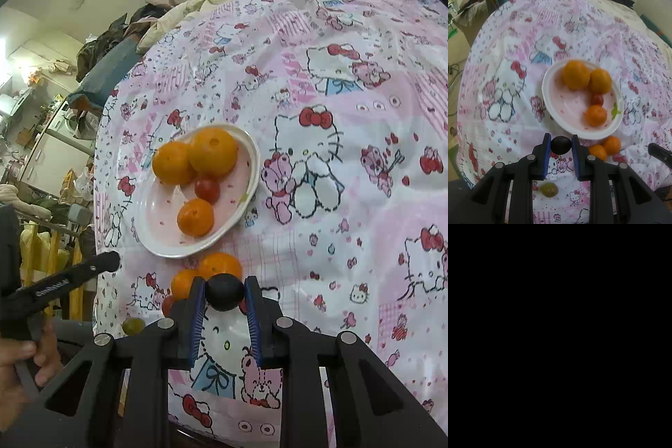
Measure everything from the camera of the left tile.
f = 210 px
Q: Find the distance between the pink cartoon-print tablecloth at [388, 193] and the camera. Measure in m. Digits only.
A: 0.153
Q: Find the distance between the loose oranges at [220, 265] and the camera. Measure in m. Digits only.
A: 0.194
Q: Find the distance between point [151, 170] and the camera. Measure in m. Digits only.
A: 0.326
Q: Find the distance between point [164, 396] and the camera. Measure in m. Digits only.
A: 0.044
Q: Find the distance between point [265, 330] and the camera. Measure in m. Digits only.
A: 0.073
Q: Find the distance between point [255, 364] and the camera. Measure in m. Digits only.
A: 0.158
